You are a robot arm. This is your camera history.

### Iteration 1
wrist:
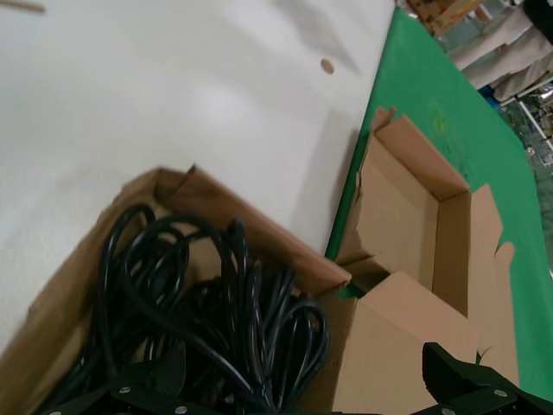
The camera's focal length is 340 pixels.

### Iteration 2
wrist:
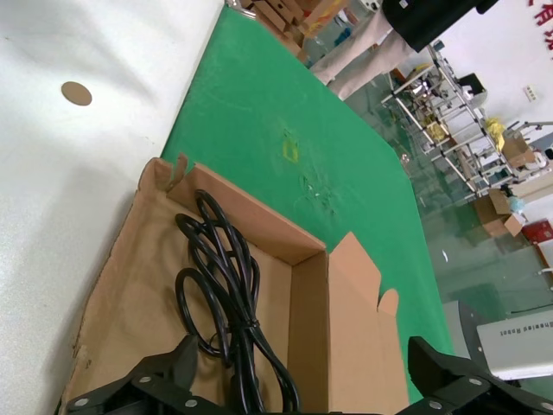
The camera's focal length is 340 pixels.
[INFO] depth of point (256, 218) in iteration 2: 341 mm
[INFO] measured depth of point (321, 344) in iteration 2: 322 mm
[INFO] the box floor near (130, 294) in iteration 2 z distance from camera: 259 mm
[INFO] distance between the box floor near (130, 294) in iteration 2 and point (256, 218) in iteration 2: 135 mm
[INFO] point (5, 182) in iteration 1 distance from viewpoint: 233 mm
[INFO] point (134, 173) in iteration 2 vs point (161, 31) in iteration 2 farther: point (161, 31) in iteration 2
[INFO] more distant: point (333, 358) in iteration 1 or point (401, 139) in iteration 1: point (401, 139) in iteration 1
